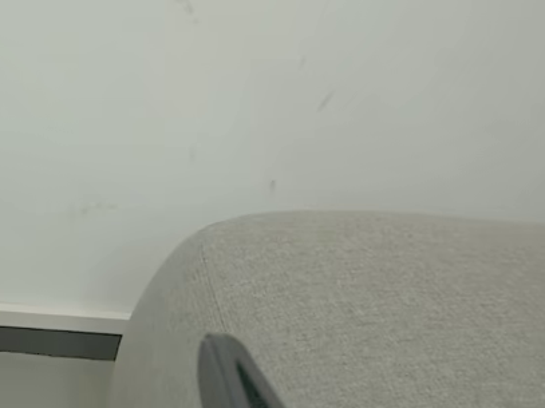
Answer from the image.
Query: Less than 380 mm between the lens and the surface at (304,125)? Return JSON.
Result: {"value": false}
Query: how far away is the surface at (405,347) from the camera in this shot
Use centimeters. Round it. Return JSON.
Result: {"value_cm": 33}
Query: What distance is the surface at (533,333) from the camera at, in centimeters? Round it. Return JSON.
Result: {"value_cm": 35}
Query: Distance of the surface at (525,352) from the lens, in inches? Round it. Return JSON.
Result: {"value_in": 13}
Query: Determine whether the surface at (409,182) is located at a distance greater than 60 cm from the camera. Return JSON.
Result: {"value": true}
